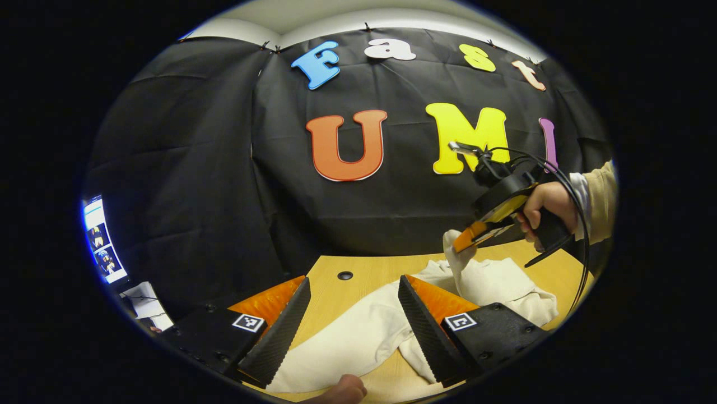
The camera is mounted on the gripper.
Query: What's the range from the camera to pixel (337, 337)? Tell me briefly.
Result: In camera coordinates, pixel (337, 337) has a depth of 27.0cm.
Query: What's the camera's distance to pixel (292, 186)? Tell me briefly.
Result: Pixel (292, 186) is at a depth of 65.3cm.
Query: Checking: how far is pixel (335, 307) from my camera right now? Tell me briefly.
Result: Pixel (335, 307) lies at roughly 38.9cm from the camera.
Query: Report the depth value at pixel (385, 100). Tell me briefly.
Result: Pixel (385, 100) sits 53.6cm from the camera.
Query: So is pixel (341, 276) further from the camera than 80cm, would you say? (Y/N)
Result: N
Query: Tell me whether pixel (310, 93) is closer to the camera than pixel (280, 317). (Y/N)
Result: N
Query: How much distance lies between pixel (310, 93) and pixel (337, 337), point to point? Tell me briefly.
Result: Between pixel (310, 93) and pixel (337, 337), the distance is 90.9cm.
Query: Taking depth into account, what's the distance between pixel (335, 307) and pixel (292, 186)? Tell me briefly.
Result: The distance from pixel (335, 307) to pixel (292, 186) is 49.8cm.
